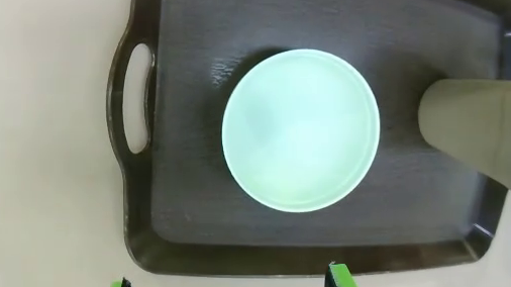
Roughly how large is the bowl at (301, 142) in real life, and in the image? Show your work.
Actual span ≈ 13.2 cm
Edge pixels: (300, 50), (300, 212)
Span in pixels = 212 − 50 = 162 px
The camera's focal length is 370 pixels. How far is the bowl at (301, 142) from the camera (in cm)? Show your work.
Distance = focal length × actual span ÷ span in pixels = 370 × 13.2 ÷ 162 = 30.1 cm
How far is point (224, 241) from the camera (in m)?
0.330
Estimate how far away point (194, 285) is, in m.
0.341
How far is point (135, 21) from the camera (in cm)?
27.4
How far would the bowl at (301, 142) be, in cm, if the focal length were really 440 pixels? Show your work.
Distance = focal length × actual span ÷ span in pixels = 440 × 13.2 ÷ 162 = 35.9 cm
